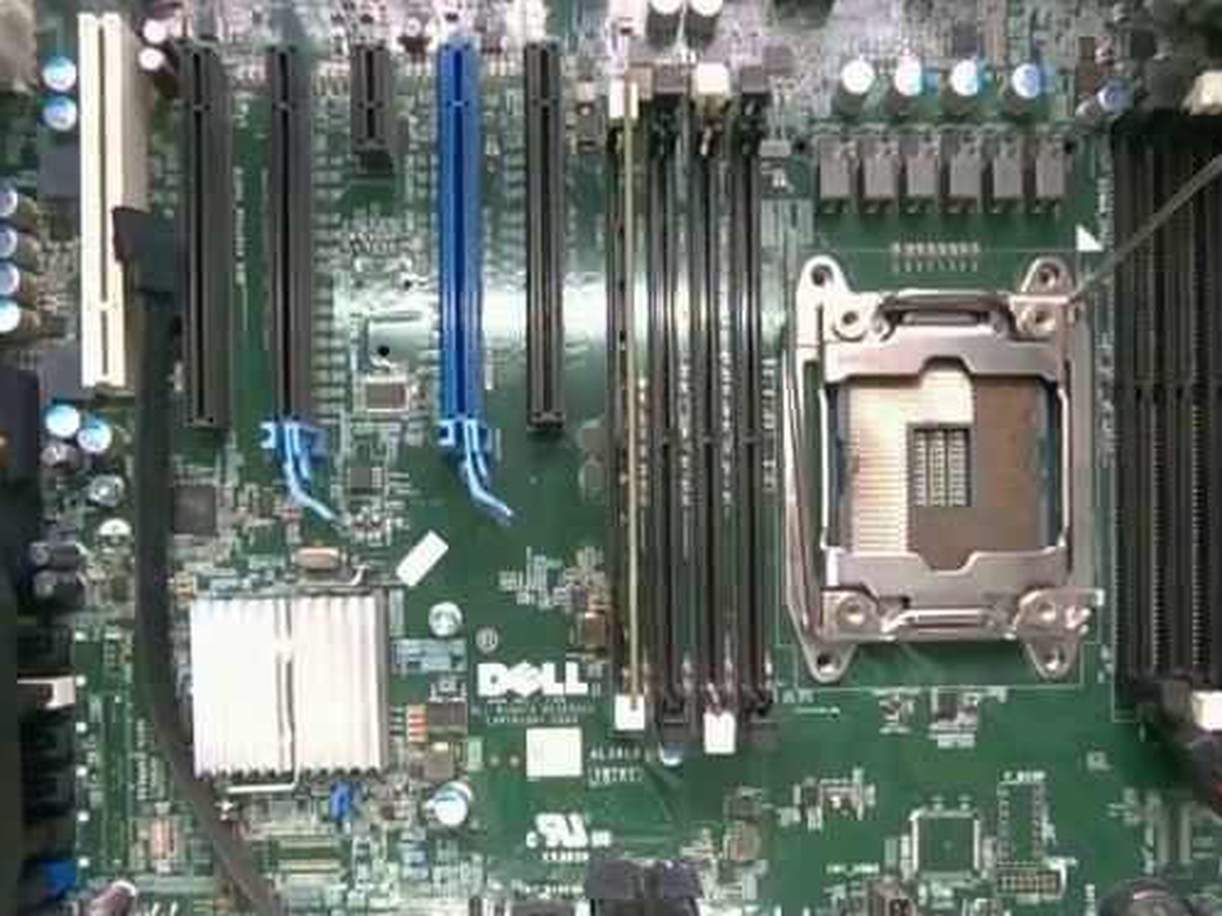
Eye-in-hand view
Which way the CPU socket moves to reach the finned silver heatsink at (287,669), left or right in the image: left.
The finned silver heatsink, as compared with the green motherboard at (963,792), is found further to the left in the image.
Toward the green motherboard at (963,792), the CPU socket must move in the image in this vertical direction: down.
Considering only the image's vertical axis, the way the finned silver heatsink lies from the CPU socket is down.
